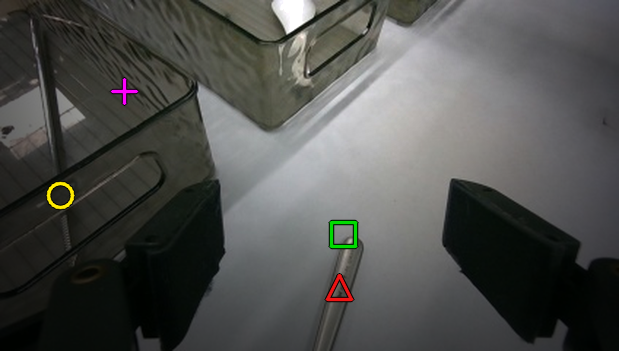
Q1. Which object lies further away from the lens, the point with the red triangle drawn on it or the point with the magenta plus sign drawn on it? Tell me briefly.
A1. The point with the magenta plus sign drawn on it is the farther one.

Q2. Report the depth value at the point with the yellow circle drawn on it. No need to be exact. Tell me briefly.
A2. Looks like 12 centimeters.

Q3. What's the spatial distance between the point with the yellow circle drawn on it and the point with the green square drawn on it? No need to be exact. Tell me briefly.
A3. Around 15 centimeters.

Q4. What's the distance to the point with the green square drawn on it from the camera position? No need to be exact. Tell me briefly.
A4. The point with the green square drawn on it sits about 20 centimeters away.

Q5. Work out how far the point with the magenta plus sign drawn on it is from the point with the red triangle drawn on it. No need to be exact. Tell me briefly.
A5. About 21 centimeters, straight-line.

